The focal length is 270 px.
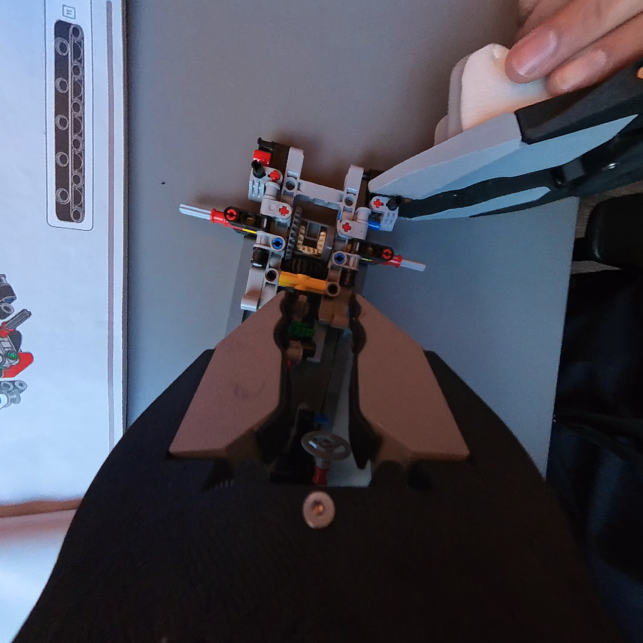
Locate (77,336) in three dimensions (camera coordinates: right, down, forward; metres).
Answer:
(-0.120, 0.007, 0.133)

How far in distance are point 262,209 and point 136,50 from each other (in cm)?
10.0

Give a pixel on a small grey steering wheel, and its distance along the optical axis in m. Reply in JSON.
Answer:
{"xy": [325, 446], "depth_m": 0.129}

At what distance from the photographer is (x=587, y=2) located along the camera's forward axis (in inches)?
3.74

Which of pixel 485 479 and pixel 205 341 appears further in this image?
pixel 205 341

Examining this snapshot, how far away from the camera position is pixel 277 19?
0.485 ft

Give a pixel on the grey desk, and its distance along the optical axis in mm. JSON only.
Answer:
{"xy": [195, 104], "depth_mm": 141}

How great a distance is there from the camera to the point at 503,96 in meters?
0.118

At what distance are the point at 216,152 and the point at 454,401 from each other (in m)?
0.164

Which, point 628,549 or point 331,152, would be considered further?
point 628,549

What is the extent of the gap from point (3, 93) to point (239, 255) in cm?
11.6

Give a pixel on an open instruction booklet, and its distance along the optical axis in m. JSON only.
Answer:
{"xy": [59, 243], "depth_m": 0.128}

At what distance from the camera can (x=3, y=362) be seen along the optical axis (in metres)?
0.125

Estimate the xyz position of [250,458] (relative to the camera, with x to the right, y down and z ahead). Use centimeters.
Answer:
(-1.6, 3.1, 6.1)

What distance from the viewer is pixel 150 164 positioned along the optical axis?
0.139m

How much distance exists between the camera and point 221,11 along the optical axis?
0.459 ft

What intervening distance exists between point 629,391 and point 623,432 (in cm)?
3.3

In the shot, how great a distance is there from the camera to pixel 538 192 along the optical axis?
0.499 feet

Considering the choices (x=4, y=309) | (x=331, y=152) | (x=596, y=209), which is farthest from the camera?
(x=596, y=209)

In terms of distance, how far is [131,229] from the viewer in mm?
139
